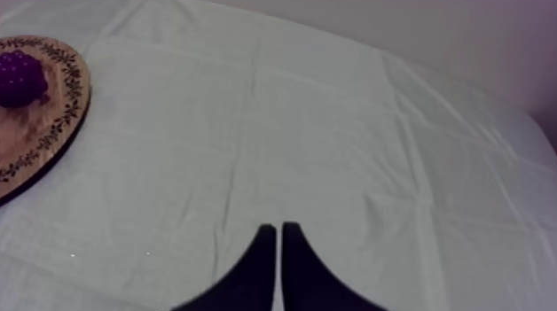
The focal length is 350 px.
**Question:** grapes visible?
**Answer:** yes

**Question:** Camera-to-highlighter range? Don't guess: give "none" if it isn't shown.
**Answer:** none

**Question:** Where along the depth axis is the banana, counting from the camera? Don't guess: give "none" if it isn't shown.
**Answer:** none

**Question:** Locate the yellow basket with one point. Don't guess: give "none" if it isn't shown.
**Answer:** none

